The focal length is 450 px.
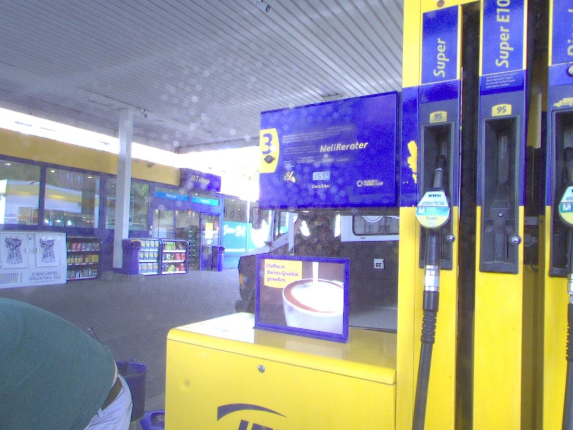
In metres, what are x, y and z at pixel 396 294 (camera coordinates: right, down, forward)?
(1.27, 0.90, 5.33)

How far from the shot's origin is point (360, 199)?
1.26 m

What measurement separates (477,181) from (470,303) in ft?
13.1

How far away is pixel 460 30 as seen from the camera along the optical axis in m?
1.38

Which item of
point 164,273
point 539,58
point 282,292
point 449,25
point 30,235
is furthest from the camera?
point 164,273

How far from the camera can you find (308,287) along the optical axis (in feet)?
20.2

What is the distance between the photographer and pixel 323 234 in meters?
5.80

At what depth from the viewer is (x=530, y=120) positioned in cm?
130

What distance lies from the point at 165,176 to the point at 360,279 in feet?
34.3

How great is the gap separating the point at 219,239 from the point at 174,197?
2972mm

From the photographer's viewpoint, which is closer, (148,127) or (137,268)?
(137,268)

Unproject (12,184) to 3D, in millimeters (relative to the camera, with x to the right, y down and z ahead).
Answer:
(-9551, -1025, 14850)

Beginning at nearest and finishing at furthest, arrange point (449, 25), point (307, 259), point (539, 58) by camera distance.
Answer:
1. point (449, 25)
2. point (539, 58)
3. point (307, 259)

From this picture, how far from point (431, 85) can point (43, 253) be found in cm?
1065

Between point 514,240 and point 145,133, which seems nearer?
point 514,240

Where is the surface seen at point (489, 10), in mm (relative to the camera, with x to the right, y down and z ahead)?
(490, -477, 1139)

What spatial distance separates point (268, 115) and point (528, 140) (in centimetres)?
78

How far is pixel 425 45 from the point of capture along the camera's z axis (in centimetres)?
122

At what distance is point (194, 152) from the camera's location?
17.2 meters

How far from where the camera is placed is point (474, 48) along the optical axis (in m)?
1.20

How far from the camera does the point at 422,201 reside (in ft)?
4.24

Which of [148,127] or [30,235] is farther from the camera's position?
[148,127]

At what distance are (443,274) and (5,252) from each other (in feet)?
28.8
